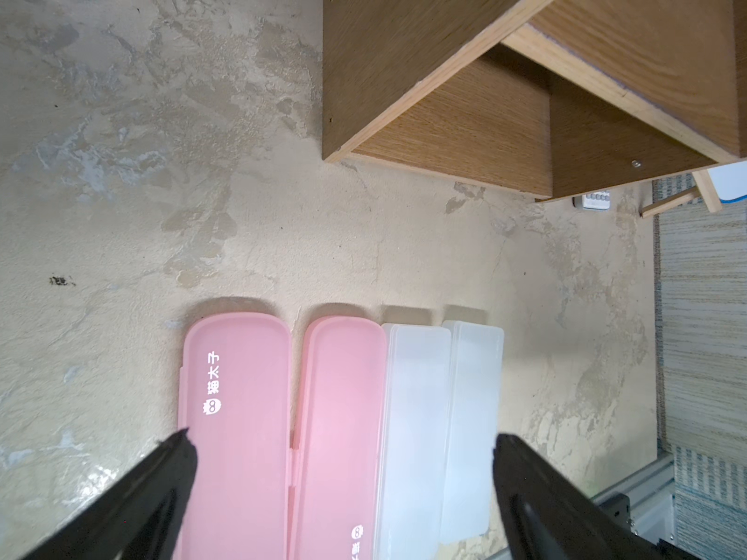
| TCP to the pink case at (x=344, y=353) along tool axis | 14 cm |
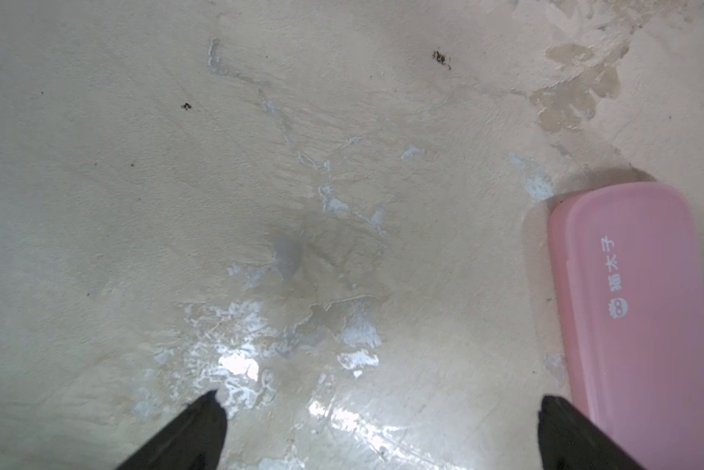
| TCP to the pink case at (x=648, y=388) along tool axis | 5 cm |
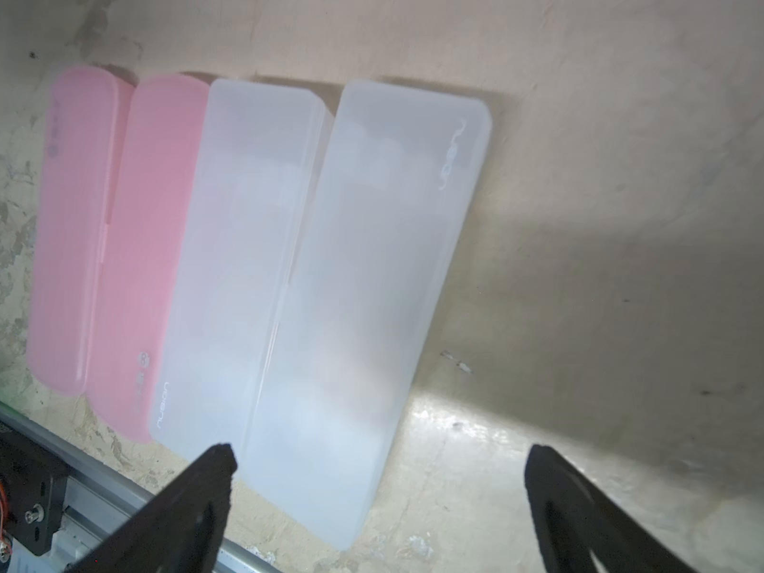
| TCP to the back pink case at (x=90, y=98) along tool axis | 19 cm |
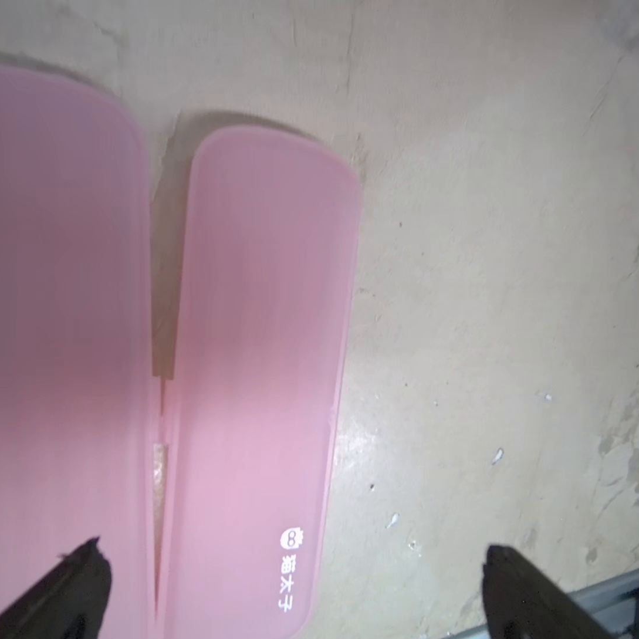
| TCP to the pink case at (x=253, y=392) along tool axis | 8 cm |
